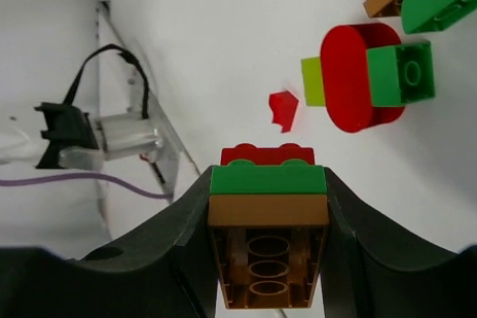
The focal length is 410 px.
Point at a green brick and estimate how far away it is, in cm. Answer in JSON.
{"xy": [400, 70], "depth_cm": 21.1}
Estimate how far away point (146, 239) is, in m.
0.082
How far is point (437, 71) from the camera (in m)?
0.220
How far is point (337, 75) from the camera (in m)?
0.241
